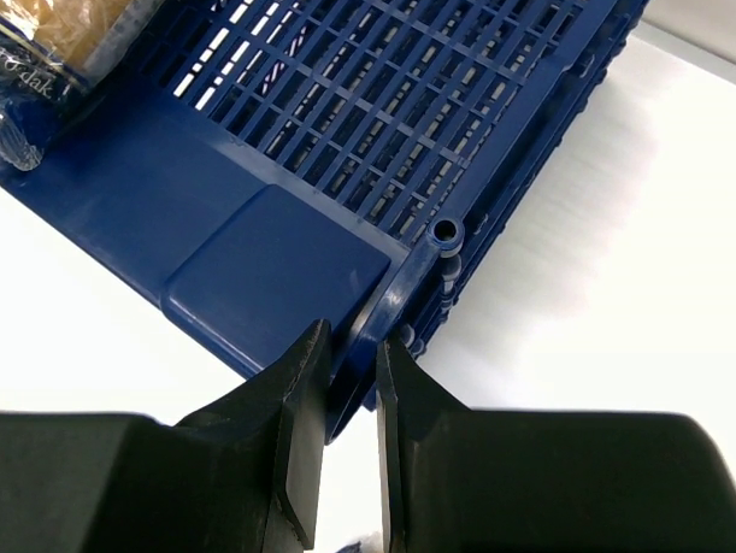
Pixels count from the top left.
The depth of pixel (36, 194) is 188 mm.
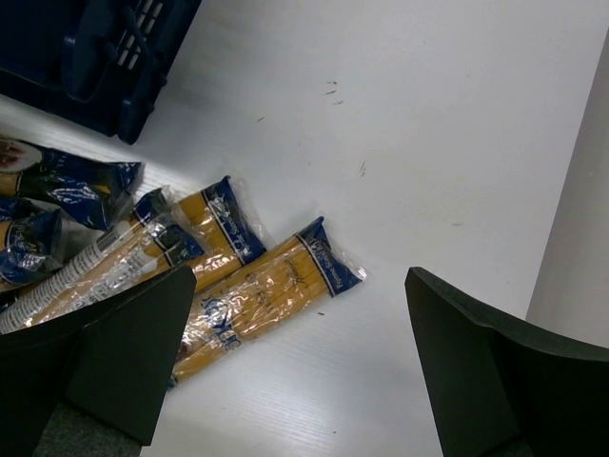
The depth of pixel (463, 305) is 100 mm.
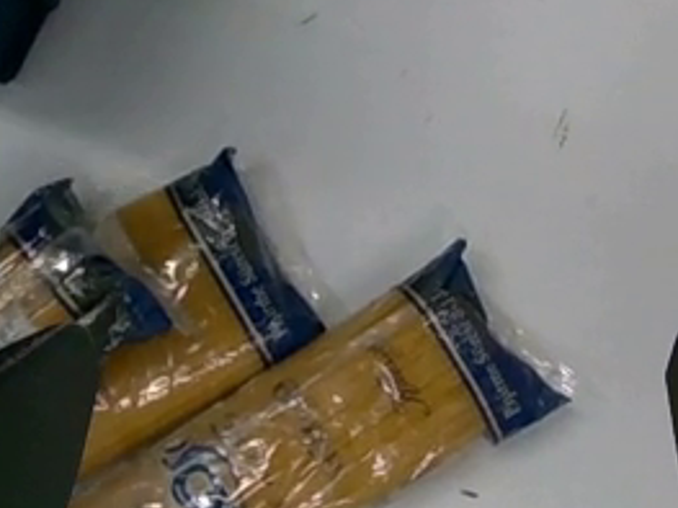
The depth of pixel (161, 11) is 435 mm.
